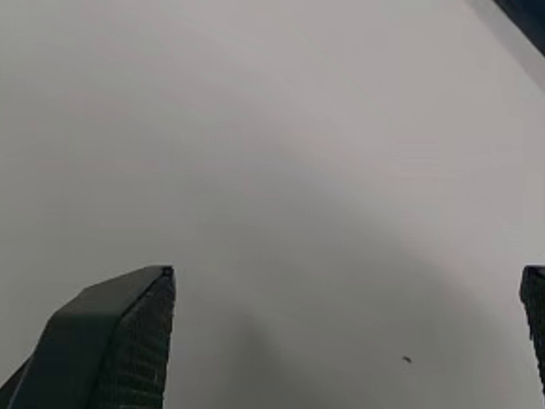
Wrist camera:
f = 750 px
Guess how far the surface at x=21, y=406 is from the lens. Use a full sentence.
The distance from the camera to the surface at x=21, y=406 is 0.066 meters.
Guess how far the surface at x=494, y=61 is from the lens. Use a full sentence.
The distance from the camera to the surface at x=494, y=61 is 0.204 meters.
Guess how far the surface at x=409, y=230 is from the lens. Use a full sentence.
The distance from the camera to the surface at x=409, y=230 is 0.167 meters.
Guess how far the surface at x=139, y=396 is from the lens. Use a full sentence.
The distance from the camera to the surface at x=139, y=396 is 0.080 meters.
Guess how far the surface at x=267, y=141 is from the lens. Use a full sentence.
The distance from the camera to the surface at x=267, y=141 is 0.186 meters.
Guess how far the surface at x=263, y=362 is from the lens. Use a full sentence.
The distance from the camera to the surface at x=263, y=362 is 0.144 meters.
